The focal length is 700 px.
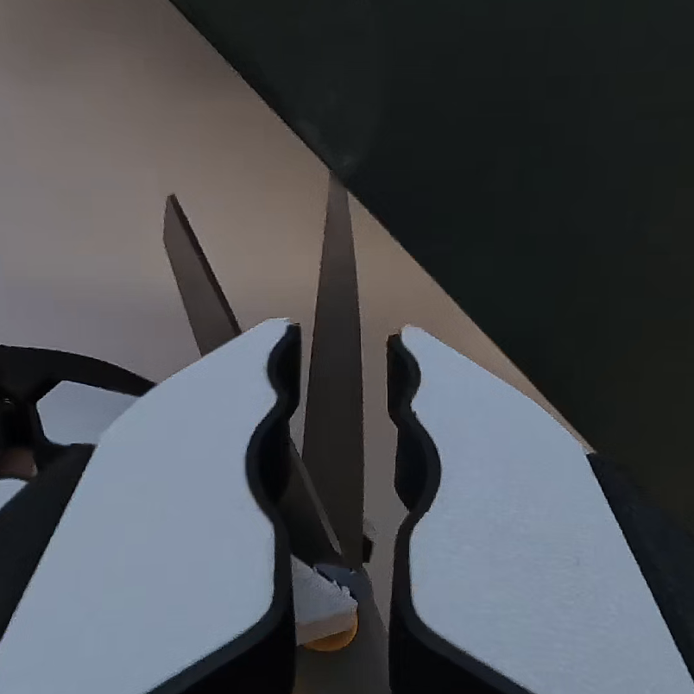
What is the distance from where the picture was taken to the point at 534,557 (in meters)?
0.078

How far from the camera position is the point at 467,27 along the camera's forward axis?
119mm

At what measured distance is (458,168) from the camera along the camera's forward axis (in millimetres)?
128

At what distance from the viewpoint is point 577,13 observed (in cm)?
11.6

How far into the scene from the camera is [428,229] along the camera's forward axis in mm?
132

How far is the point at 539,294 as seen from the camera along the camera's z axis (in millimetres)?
133

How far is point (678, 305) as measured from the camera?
0.130m

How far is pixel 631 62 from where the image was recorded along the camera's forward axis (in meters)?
0.118

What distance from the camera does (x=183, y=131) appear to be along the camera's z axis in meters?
0.346
